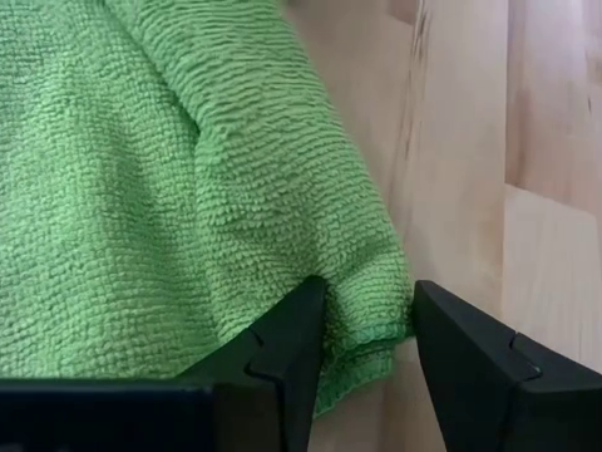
Tell me how far the end effector's fingertips are from the green towel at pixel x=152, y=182.
A: 12.6 cm
B: 6.7 cm
C: 3.6 cm
B: 6.7 cm
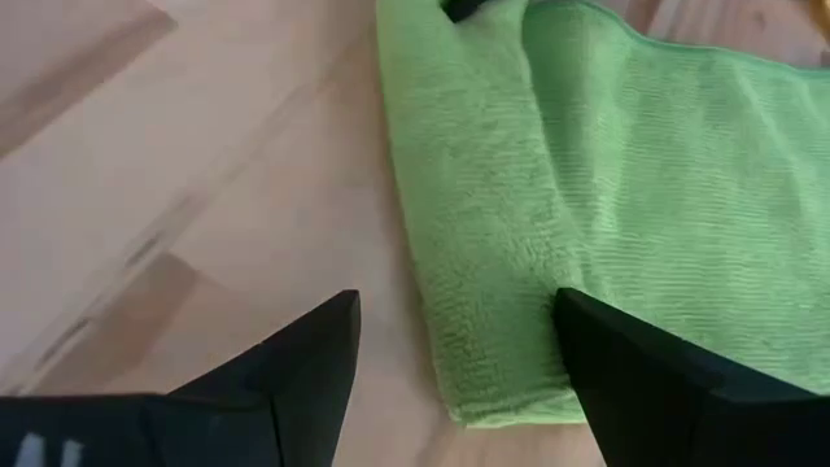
Tell me how far the end effector's fingertips are from the green towel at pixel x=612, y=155.
A: 4.0 cm
B: 1.9 cm
C: 8.6 cm
D: 0.9 cm
C: 8.6 cm
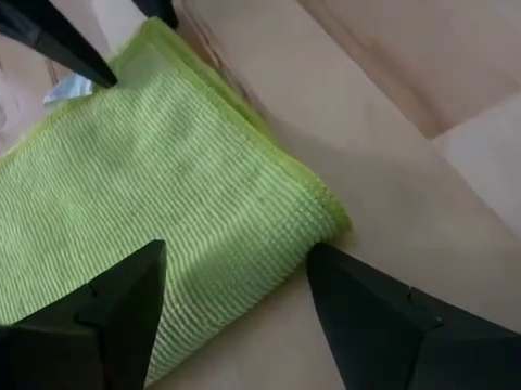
Tell me how far the end effector's fingertips are from the green towel at pixel x=152, y=163.
A: 2.7 cm
B: 5.8 cm
B: 5.8 cm
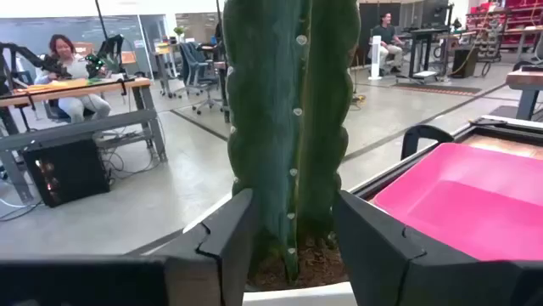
Tell me how far the end effector's fingertips are from the tall green cactus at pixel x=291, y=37.
A: 3.9 cm
B: 6.3 cm
C: 10.2 cm
B: 6.3 cm
